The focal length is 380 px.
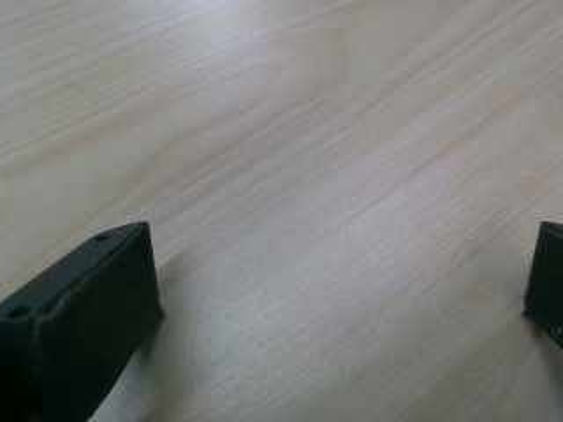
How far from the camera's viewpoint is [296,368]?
9.2 centimetres

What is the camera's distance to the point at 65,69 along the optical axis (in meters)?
0.141

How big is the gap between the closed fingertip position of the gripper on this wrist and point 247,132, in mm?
44

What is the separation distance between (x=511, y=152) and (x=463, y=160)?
16 millimetres

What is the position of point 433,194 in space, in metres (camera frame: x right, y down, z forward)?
(0.045, -0.005, 0.111)

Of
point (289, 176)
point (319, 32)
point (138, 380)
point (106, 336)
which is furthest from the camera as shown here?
point (319, 32)

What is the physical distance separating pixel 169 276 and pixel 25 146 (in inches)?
2.69

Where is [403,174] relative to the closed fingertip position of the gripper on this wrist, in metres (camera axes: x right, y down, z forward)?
(0.021, -0.019, 0.002)

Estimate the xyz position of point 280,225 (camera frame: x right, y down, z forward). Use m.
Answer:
(0.000, 0.004, 0.109)

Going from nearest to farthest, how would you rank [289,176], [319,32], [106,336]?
1. [106,336]
2. [289,176]
3. [319,32]

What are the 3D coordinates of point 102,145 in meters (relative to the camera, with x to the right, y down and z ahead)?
(-0.057, -0.021, 0.125)

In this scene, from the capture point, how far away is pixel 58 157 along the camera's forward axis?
0.124 m

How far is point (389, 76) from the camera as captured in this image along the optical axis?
13.3 centimetres

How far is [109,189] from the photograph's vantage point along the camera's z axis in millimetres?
117

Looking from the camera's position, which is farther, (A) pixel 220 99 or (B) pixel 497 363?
(A) pixel 220 99

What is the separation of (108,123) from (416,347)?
116 millimetres

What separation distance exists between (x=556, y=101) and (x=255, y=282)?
0.117 meters

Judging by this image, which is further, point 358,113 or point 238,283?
point 358,113

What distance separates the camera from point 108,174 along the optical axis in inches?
4.72

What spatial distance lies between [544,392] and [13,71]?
19.2 centimetres

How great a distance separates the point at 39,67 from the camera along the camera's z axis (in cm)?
14.2

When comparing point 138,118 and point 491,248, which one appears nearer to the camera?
point 491,248

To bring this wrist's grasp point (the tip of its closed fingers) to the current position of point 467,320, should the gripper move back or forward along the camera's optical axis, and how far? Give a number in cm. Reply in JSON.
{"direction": "back", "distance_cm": 1.9}

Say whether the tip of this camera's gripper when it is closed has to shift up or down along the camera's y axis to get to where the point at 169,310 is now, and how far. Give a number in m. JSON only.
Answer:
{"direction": "down", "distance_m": 0.018}

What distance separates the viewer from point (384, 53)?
0.138 meters

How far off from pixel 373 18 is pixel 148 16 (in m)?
0.088

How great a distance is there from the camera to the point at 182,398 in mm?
90
